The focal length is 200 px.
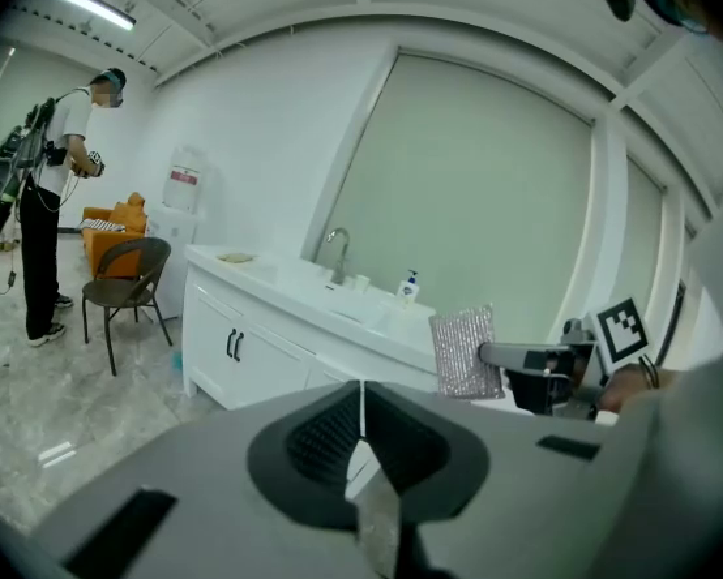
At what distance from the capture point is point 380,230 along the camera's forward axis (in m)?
1.103

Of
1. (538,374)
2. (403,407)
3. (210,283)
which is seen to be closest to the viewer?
(403,407)

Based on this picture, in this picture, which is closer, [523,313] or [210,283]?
[210,283]

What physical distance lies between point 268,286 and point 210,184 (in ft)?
4.356

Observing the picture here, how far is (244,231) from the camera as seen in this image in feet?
3.700

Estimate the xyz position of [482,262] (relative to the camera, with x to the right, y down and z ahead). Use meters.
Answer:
(0.680, -0.150, 1.001)

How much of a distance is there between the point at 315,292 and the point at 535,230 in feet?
4.273

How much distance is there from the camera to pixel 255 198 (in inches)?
42.76

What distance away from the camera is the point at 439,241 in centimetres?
104.1

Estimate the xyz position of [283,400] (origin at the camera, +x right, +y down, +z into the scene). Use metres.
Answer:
(-0.034, 0.050, 0.078)

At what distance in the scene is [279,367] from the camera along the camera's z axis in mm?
592

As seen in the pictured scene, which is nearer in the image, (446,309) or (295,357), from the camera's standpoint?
(295,357)

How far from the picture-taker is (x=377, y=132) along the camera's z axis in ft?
3.422

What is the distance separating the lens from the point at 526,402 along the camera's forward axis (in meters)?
0.190

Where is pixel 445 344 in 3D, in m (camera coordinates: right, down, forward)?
(0.112, 0.074, 0.246)

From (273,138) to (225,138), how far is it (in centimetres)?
52.8

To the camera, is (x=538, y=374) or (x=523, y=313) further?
(x=523, y=313)

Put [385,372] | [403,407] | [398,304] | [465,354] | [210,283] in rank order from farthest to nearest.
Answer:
1. [398,304]
2. [210,283]
3. [385,372]
4. [465,354]
5. [403,407]

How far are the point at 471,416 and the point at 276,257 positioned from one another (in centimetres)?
111.1

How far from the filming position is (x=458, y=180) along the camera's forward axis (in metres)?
0.980

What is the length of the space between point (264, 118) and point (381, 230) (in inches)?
45.81

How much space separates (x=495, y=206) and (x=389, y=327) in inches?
37.57

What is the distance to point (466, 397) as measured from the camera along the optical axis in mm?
222
